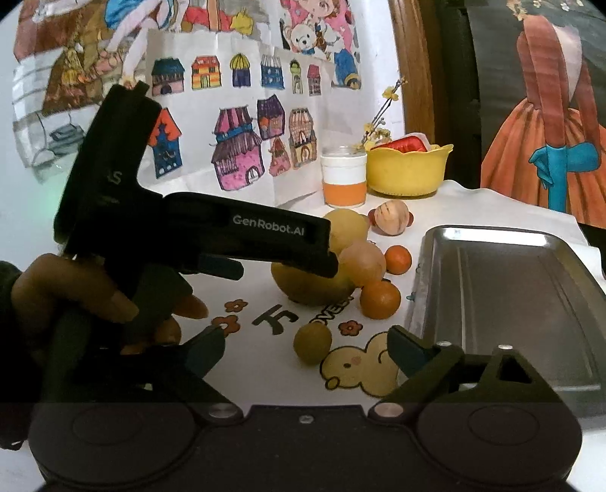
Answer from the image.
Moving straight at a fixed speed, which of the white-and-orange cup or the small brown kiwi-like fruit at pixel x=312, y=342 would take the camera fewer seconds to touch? the small brown kiwi-like fruit
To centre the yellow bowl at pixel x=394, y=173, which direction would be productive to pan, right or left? right
